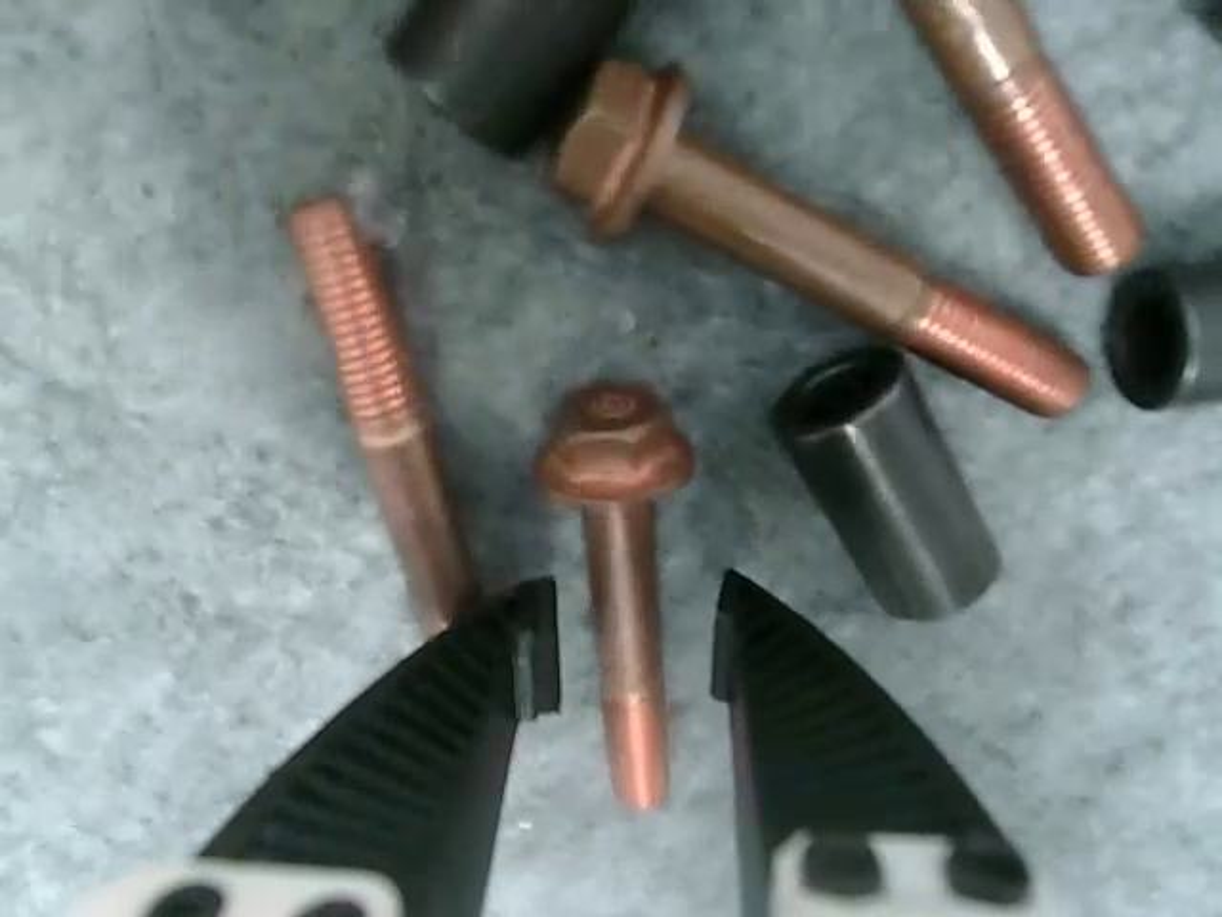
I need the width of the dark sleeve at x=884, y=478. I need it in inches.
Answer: Approx. 0.6 in
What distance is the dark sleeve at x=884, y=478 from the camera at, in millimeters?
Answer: Approx. 101 mm
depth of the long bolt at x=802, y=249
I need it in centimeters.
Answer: Approx. 9.3 cm
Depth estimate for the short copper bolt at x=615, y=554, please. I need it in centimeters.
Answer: Approx. 11.5 cm
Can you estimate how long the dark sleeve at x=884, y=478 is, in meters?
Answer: Approx. 0.036 m
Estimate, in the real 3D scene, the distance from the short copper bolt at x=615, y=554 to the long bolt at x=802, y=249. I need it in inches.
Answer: Approx. 1.8 in
